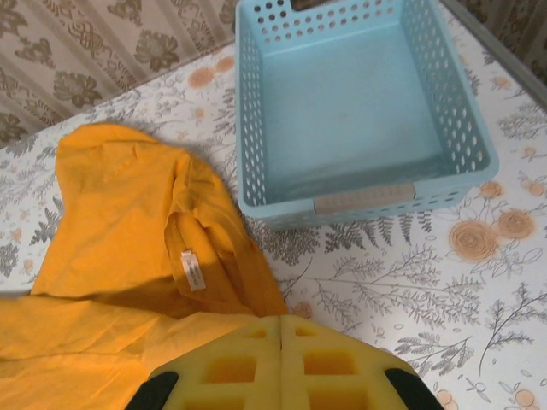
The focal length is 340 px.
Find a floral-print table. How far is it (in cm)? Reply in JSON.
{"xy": [410, 283], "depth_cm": 30.9}
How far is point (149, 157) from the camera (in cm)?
41.5
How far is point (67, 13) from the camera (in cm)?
42.5
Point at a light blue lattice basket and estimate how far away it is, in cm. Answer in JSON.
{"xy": [249, 120], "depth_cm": 35.7}
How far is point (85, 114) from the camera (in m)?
0.519
